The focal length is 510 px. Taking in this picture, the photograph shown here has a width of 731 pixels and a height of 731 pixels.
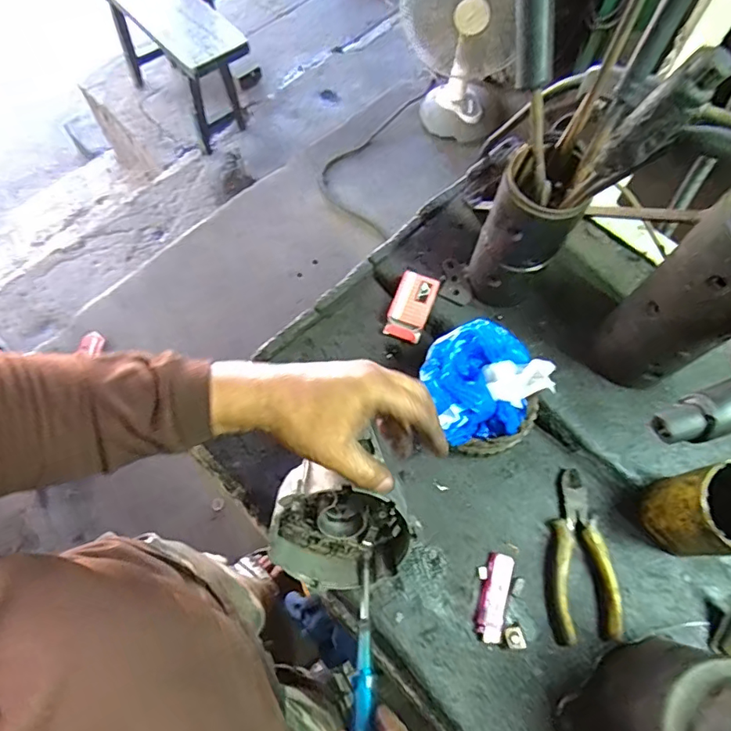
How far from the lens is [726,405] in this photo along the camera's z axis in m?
0.305

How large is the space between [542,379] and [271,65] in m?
2.397

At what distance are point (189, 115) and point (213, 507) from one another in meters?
1.657

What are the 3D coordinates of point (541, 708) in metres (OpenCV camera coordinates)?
(0.158, 0.307, 0.453)

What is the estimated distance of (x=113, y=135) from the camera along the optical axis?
7.673ft

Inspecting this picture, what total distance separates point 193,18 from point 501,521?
2.142m

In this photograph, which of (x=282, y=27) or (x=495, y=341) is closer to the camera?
(x=495, y=341)

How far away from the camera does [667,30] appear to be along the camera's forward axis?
0.364m

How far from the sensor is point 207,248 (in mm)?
1626

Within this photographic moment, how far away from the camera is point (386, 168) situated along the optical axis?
5.962ft

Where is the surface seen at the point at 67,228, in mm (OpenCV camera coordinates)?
(-1293, -593, 2195)

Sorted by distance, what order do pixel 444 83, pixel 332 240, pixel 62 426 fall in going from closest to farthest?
pixel 62 426 < pixel 332 240 < pixel 444 83

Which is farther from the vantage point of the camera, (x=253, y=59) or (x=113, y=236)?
(x=253, y=59)

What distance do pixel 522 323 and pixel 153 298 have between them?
1.331 metres

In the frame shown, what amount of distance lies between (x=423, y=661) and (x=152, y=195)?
205.0cm

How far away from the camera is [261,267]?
162.7 centimetres

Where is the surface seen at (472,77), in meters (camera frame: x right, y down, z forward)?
(0.367, -0.988, 1.737)

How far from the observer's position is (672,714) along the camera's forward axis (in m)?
0.346

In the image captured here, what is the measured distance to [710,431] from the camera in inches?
11.79

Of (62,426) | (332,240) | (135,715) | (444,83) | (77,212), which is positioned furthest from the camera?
(77,212)

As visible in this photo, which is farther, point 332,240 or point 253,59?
point 253,59

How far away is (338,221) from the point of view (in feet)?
5.273

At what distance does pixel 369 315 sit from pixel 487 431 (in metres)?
0.203
